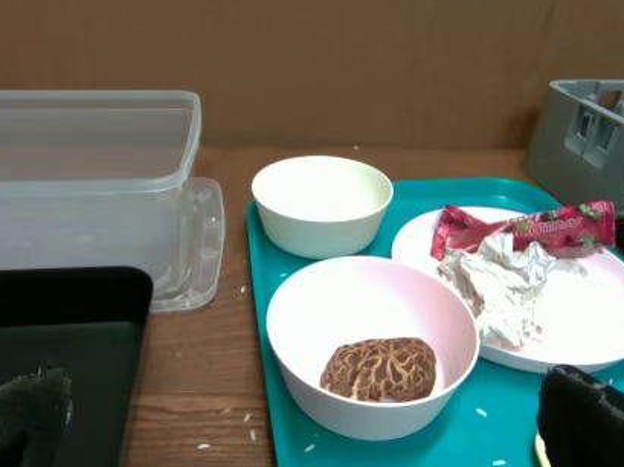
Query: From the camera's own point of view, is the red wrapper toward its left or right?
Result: Right
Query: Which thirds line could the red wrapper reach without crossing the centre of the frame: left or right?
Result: Right
